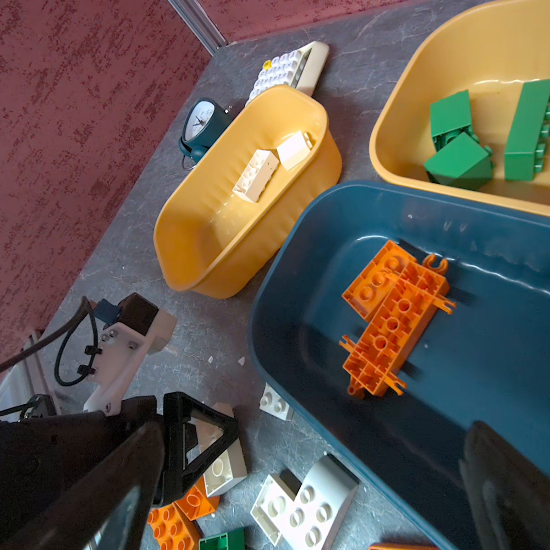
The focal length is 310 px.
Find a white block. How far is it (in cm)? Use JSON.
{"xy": [256, 174], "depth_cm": 39.8}
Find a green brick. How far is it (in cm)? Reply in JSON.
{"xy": [534, 113], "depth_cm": 22.7}
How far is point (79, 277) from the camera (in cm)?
63.7
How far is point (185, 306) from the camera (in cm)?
41.6
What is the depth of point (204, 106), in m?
0.487
